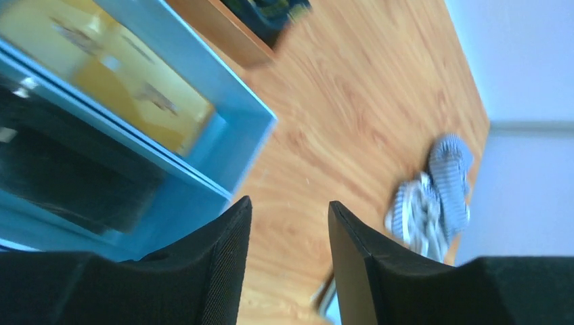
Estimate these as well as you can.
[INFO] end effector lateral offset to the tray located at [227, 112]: left by 6.0 centimetres
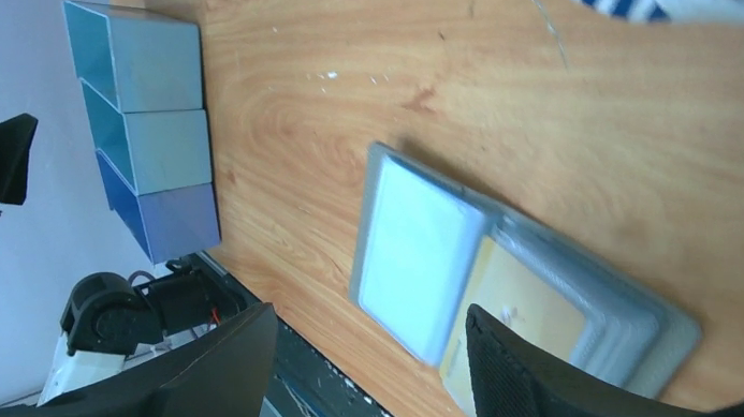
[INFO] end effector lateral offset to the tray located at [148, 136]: left by 20.3 centimetres
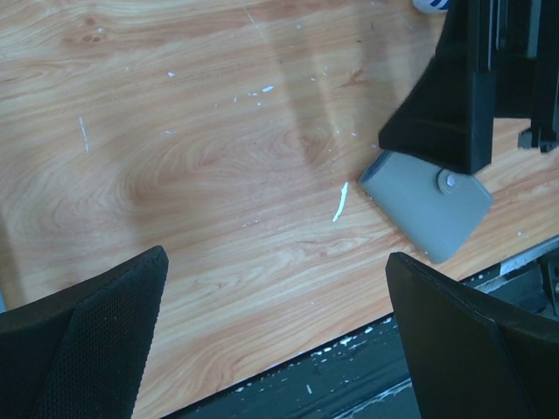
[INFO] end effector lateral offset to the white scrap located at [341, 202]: right by 5.0 centimetres
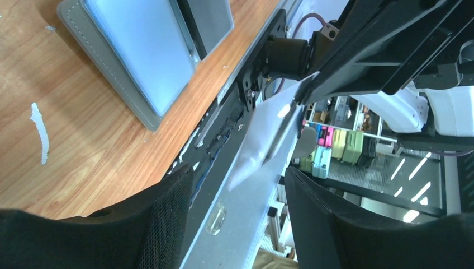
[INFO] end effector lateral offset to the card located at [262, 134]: right by 1.4 centimetres
